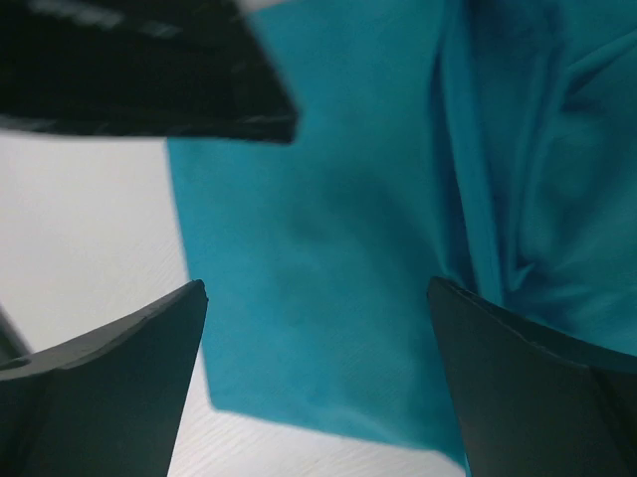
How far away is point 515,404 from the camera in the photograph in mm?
85

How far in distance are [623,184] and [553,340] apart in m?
0.08

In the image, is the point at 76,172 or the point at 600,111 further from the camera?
the point at 76,172

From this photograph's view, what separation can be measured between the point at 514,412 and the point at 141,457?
0.09 m

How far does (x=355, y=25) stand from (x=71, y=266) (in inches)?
10.36

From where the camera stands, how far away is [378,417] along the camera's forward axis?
0.597ft

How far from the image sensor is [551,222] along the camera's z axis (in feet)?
0.47

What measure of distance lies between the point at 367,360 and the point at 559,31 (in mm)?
148

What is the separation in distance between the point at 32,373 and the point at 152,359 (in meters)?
0.04

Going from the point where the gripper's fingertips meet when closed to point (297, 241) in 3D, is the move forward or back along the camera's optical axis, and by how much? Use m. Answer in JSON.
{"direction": "forward", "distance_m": 0.044}

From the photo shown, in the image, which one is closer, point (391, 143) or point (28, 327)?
point (391, 143)

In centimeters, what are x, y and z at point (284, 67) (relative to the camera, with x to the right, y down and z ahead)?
(-1.6, -8.1, 17.7)

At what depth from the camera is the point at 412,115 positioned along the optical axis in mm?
157

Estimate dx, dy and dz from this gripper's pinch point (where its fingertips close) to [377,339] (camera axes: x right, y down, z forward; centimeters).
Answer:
(2.8, 2.6, 2.7)

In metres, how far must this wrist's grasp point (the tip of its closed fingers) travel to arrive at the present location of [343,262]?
0.03

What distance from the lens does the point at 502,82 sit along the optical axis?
0.14 metres

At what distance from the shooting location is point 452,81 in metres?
0.14

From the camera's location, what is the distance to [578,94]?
0.13 meters

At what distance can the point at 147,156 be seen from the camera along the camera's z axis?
0.767ft

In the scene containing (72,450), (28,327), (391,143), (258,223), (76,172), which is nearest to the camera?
(72,450)

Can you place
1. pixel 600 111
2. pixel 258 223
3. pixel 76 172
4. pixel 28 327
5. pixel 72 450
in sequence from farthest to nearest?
pixel 28 327, pixel 76 172, pixel 258 223, pixel 600 111, pixel 72 450

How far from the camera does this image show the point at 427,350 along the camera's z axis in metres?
0.17

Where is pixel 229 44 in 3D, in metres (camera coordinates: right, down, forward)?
(-0.023, -0.051, 0.098)

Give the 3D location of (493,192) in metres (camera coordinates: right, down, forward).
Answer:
(0.067, -0.020, 0.148)

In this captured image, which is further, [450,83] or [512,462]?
[450,83]

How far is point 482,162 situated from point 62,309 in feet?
1.06

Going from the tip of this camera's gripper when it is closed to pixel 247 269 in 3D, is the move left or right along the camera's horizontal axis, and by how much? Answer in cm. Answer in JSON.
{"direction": "left", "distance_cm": 3.7}
